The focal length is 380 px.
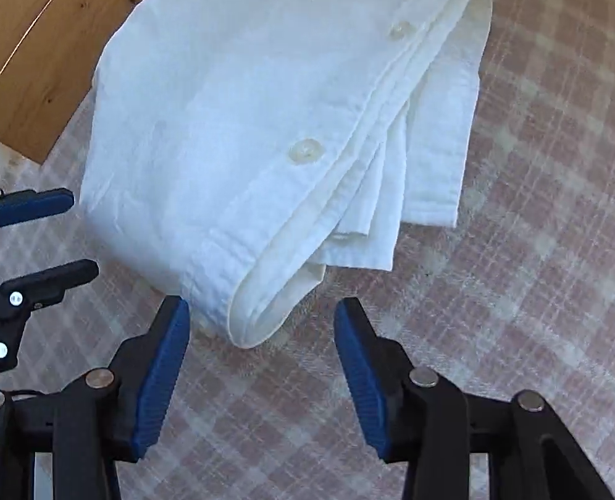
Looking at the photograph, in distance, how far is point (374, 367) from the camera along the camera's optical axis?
0.089m

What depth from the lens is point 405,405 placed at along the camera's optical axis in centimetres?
7.8

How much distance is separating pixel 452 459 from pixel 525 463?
0.056ft

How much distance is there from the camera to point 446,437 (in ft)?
0.209

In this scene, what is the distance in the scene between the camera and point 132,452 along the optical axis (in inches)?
2.51

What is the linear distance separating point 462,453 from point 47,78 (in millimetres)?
430

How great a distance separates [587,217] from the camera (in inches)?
7.68

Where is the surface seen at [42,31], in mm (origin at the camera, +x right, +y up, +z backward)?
(-260, 213, -264)

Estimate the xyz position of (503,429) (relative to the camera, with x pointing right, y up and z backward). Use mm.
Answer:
(45, -41, -71)

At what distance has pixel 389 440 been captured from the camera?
0.071 metres

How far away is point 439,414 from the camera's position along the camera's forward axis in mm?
70

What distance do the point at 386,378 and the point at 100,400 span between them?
64 millimetres

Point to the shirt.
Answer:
(259, 116)

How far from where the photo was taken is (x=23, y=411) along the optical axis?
64mm

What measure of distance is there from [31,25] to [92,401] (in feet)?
1.259
